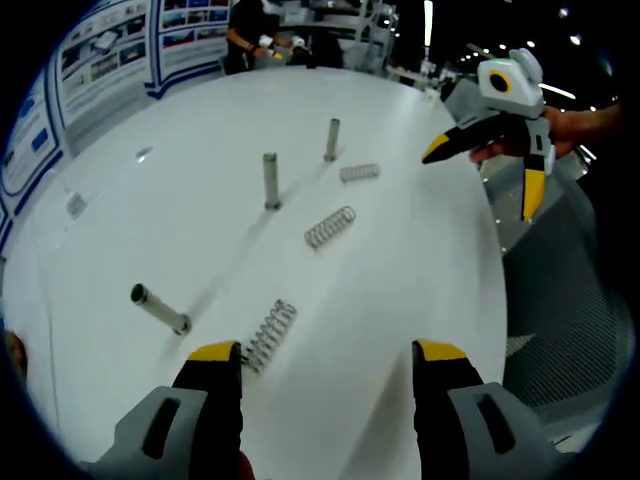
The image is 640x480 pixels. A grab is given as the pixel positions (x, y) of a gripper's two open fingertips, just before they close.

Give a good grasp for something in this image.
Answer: [[295, 220], [333, 256]]

